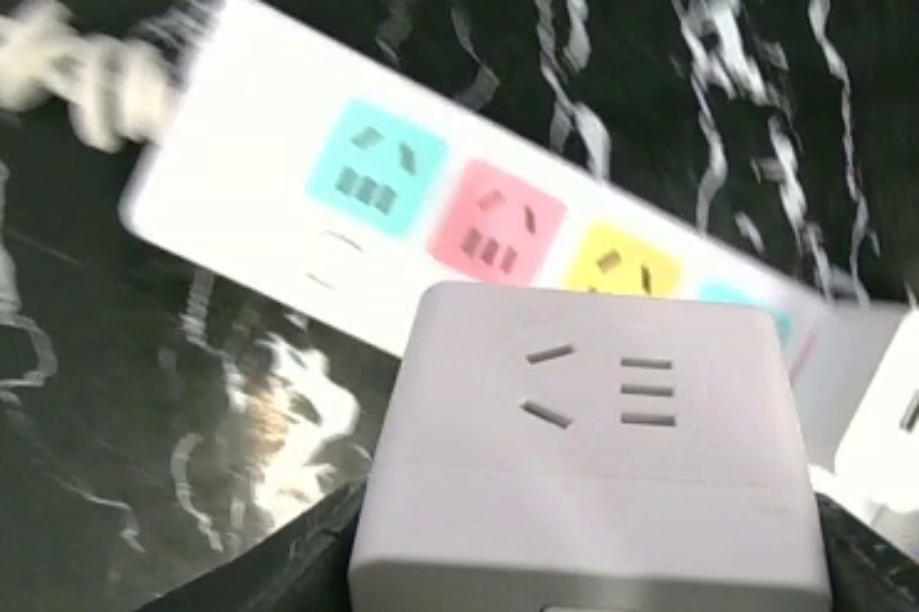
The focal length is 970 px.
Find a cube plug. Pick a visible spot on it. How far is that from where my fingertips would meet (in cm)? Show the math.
Where the fingertips would meet: at (593, 508), depth ≈ 14.9 cm
Cube plug: at (598, 524), depth ≈ 11.8 cm
Ahead = object depth − fingertip depth = 11.8 − 14.9 = -3.1 cm
Right of the fingertips ≈ 0.1 cm
Down from the fingertips ≈ -0.2 cm
Total distance = √(ahead² + right² + down²) = √((-3.1)² + 0.1² + (-0.2)²) = 3.1 cm
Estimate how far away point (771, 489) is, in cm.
12.4
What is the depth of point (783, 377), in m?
0.138
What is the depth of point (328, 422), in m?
0.330
